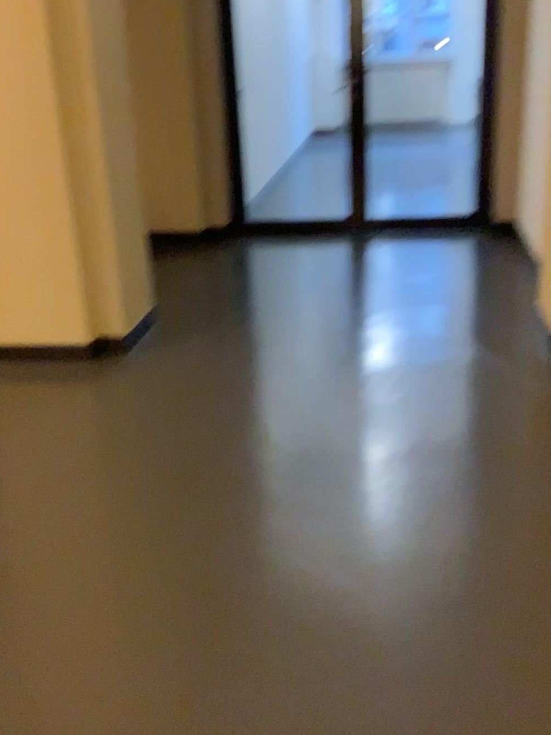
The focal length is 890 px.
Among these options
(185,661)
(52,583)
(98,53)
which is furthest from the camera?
(98,53)

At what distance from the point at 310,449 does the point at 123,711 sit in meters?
1.35

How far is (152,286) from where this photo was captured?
15.8ft

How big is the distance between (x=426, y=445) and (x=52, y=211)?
211 cm

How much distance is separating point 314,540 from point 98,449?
1081mm

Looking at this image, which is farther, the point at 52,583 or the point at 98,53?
the point at 98,53

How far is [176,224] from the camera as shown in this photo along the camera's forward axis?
14.7ft

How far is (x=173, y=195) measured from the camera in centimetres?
442

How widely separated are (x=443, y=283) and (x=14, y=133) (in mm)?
2260

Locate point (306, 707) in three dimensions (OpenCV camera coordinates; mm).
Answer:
(68, 749, 1965)

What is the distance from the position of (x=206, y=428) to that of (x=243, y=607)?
1.19m

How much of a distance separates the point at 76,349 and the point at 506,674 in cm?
277

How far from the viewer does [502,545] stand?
2.49 m

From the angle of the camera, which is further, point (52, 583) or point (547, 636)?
point (52, 583)

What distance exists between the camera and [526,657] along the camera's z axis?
2.09 metres

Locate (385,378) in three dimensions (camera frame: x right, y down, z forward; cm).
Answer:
(45, 5, 368)

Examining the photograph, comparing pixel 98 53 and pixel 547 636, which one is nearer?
pixel 547 636

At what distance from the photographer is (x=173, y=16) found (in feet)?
13.6

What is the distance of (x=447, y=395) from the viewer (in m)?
3.51

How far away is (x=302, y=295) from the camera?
4589mm

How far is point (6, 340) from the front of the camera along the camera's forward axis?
4.29 metres

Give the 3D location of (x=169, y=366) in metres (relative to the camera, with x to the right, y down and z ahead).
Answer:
(-0.48, -0.01, 4.01)

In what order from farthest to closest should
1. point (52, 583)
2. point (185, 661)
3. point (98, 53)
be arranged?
point (98, 53)
point (52, 583)
point (185, 661)
